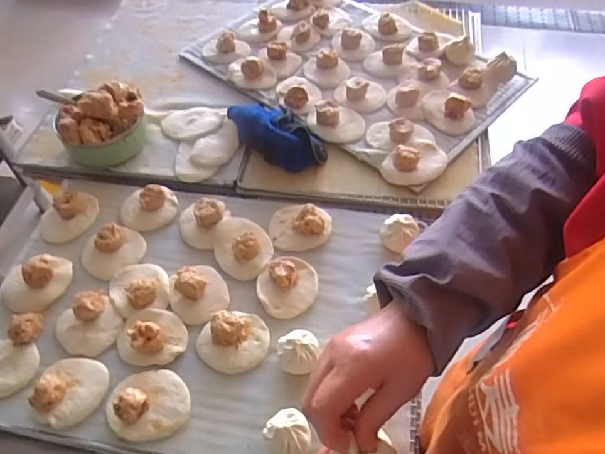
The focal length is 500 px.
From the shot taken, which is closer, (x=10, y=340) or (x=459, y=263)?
(x=459, y=263)

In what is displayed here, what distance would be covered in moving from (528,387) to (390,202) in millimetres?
520

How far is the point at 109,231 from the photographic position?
0.748 meters

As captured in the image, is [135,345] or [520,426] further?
[135,345]

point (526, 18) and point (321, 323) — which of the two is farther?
point (526, 18)

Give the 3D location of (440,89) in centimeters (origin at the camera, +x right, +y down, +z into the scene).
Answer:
(25.5, -25.4, 91.9)

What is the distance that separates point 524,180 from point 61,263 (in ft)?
2.074

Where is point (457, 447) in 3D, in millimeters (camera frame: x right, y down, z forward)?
(115, 163, 367)

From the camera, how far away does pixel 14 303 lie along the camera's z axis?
2.260ft

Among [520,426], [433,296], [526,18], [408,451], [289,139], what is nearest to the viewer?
[520,426]

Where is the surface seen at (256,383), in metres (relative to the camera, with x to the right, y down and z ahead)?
(-0.058, 0.197, 0.625)

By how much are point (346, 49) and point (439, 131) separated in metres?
0.299

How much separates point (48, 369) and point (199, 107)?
52.8 cm

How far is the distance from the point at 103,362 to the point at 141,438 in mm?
116

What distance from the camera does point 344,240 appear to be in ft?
2.452

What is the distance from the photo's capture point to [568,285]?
32.1cm

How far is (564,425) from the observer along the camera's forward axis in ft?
0.814

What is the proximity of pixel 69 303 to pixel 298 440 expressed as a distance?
0.389 metres

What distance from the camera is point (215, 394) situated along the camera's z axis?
621 millimetres

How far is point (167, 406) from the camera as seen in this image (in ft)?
1.972

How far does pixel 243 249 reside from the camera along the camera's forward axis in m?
0.709

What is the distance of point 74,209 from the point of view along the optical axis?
2.559 ft

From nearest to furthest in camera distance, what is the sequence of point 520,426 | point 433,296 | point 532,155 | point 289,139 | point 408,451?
point 520,426 → point 433,296 → point 532,155 → point 408,451 → point 289,139
